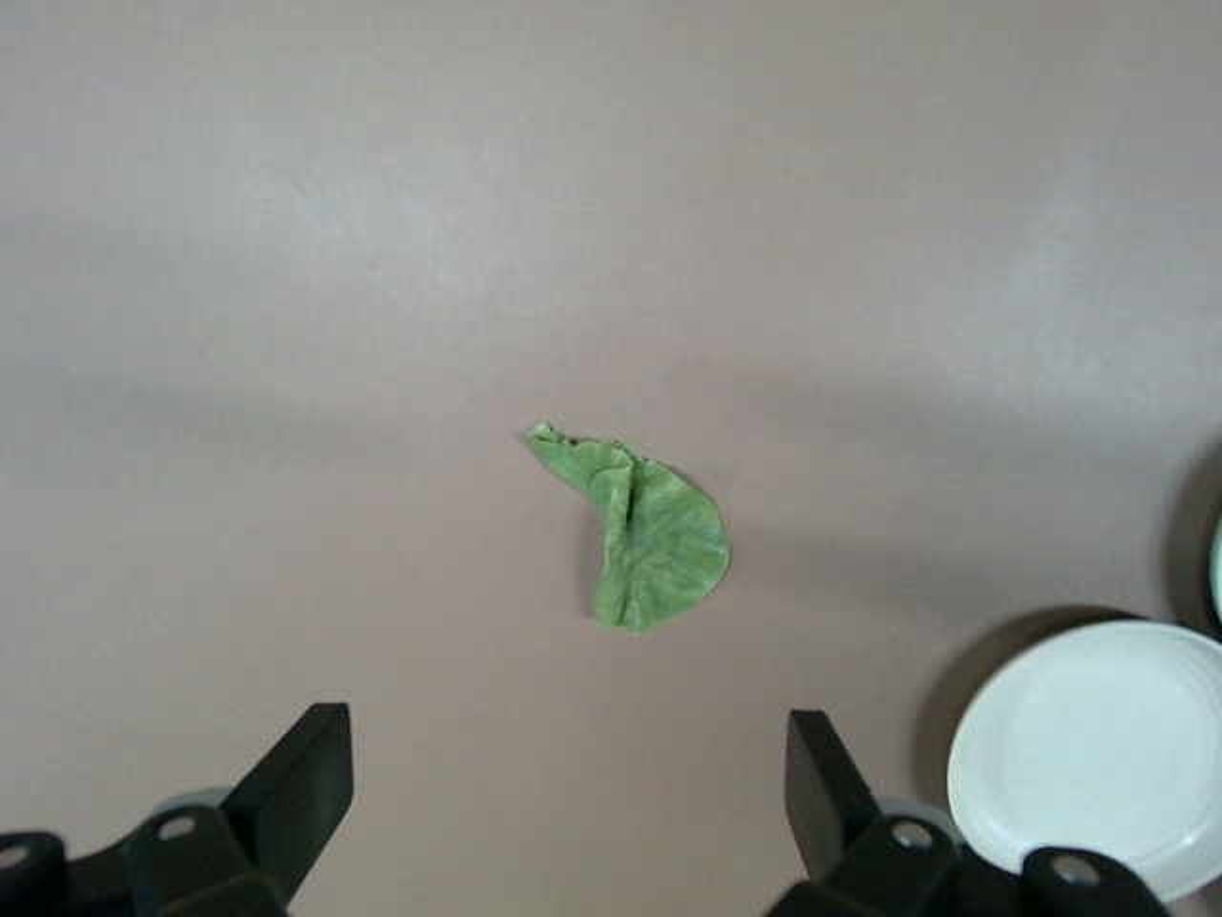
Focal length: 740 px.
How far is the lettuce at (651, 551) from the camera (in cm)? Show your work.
Physical size: about 12.0 cm
Endpoints: (608, 441), (677, 615)
Size in the image = sqrt((677 - 608)^2 + (615 - 441)^2) = 187 px
Depth = focal length * physical size / size in the image = 740 * 12.0 / 187 = 47.5 cm
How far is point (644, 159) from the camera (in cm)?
42.0
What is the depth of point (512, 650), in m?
0.49
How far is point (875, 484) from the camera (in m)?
0.45
